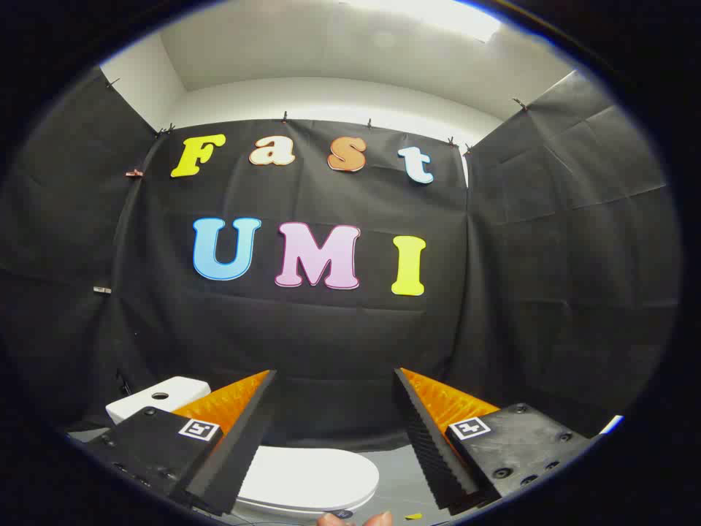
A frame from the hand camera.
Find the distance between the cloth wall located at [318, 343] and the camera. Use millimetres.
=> roughly 949 mm
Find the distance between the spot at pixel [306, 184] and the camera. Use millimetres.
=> roughly 1085 mm
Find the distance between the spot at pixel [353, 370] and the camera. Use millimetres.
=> roughly 959 mm
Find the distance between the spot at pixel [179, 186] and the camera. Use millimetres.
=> roughly 973 mm
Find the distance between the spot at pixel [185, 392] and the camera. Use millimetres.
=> roughly 442 mm
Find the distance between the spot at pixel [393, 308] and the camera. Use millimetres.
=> roughly 1039 mm
